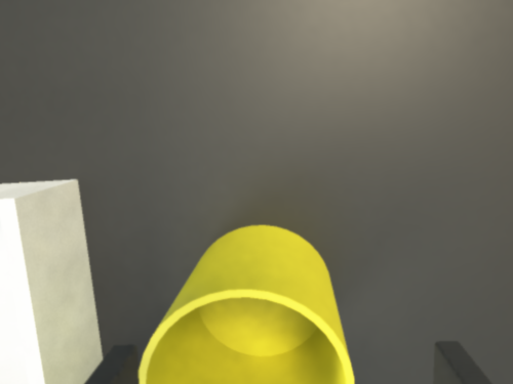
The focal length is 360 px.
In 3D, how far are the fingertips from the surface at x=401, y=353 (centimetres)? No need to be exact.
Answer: About 14 cm
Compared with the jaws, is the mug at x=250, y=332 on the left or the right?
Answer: Left
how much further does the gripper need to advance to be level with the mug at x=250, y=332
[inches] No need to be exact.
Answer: About 4 in
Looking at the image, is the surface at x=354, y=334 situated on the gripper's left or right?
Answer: Right
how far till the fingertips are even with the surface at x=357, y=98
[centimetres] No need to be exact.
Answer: About 10 cm
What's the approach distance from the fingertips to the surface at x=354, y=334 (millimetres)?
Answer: About 100 mm
